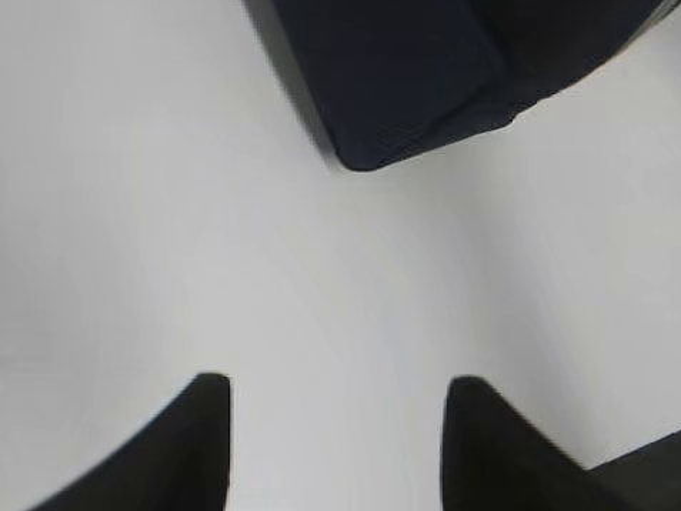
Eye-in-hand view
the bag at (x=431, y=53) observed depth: 357 mm
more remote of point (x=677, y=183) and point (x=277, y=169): point (x=677, y=183)
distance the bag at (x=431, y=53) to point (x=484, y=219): 143 mm
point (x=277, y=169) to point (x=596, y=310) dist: 229 mm
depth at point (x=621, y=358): 464 mm
